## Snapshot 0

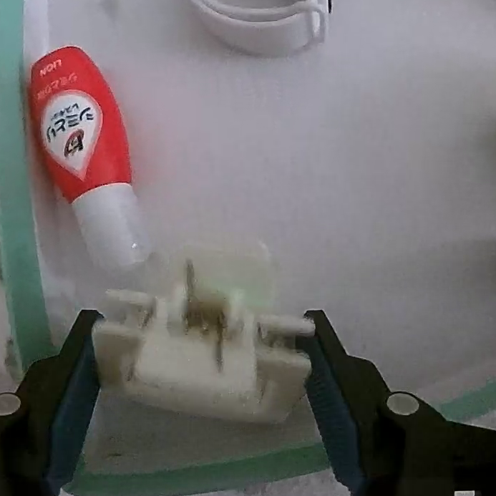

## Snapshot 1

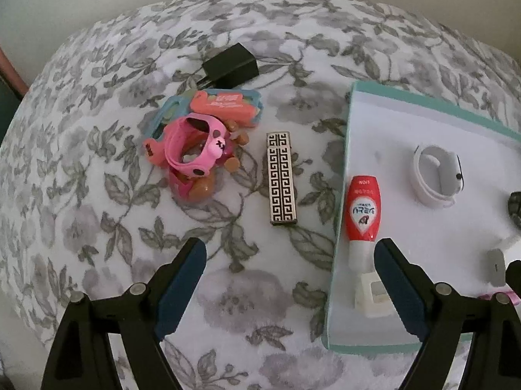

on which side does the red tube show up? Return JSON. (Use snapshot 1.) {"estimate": "right"}
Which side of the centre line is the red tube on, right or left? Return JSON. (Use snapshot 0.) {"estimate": "left"}
